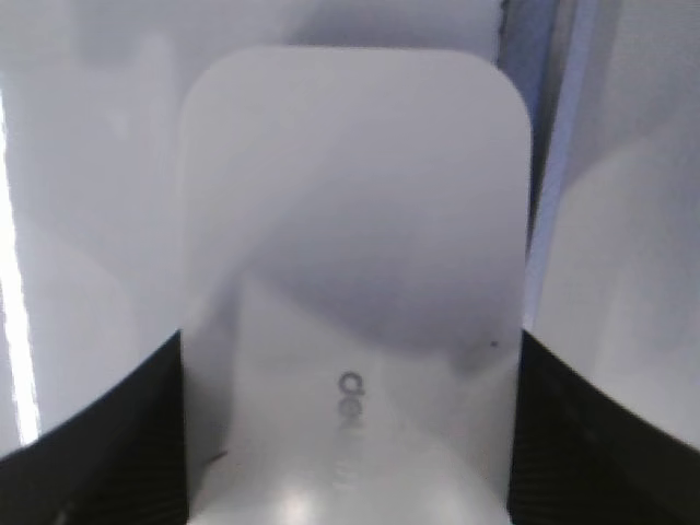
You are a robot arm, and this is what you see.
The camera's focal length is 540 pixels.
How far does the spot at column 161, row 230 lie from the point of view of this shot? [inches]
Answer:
5.0 inches
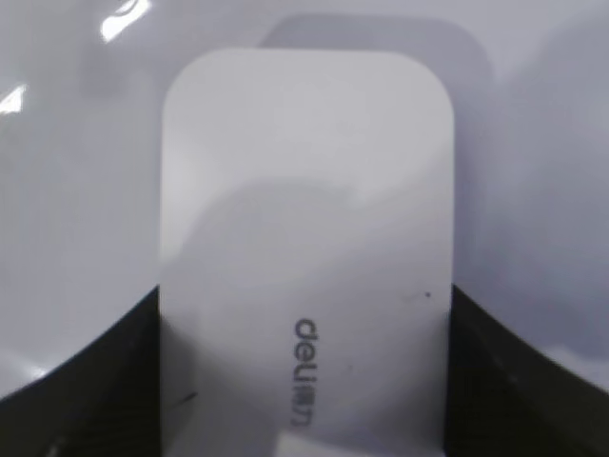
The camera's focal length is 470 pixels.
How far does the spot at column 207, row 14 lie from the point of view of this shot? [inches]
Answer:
5.0 inches
